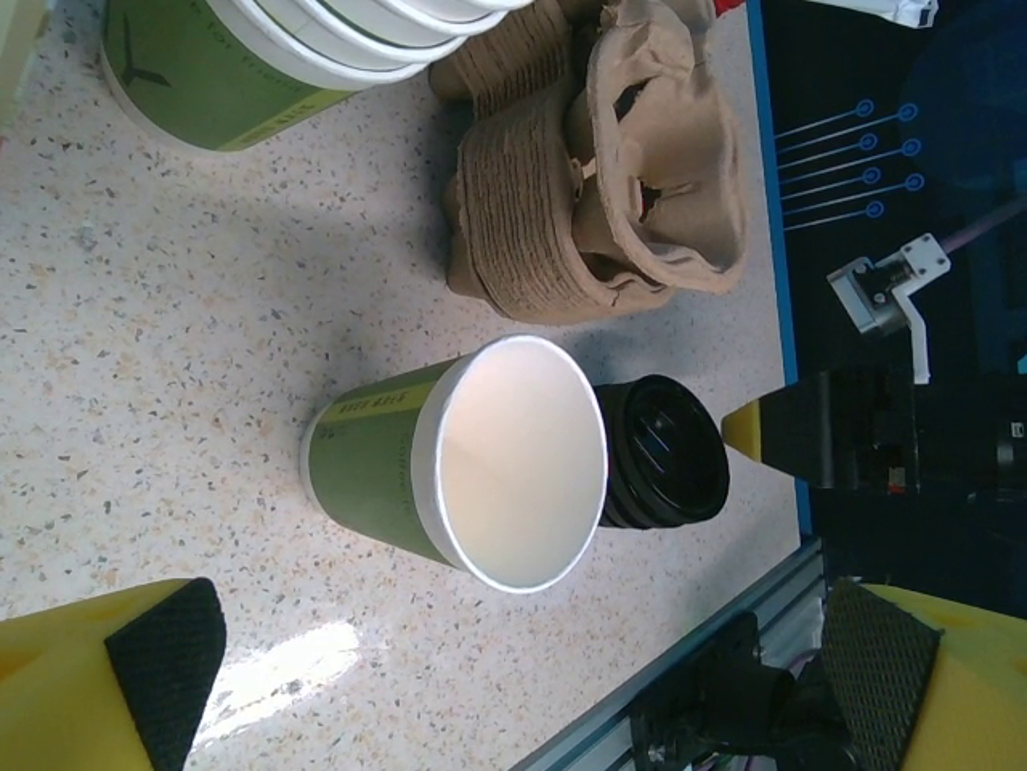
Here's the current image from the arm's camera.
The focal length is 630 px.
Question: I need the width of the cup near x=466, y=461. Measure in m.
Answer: 0.079m.

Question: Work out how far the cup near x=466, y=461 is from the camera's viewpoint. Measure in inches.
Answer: 10.9in.

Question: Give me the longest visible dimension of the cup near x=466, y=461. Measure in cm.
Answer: 11.2cm.

